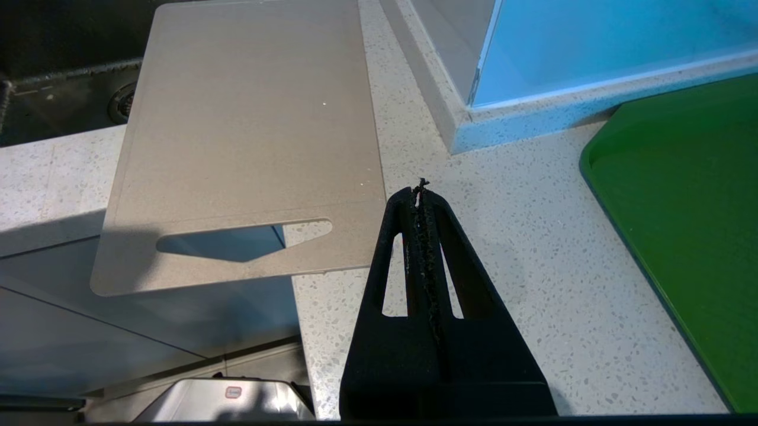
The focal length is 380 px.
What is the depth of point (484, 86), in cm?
32.7
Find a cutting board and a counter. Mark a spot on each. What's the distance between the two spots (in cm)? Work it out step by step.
Cutting board: pixel (249, 131), depth ≈ 38.9 cm
Counter: pixel (520, 249), depth ≈ 33.4 cm
Offset in the image plane ≈ 28.3 cm
Depth offset = 38.9 − 33.4 = 5.5 cm
Distance = √(offset in the image plane² + depth offset²) = √(28.3² + 5.5²) = 28.8 cm
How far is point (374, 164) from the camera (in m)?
0.371
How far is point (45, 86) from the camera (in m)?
0.724
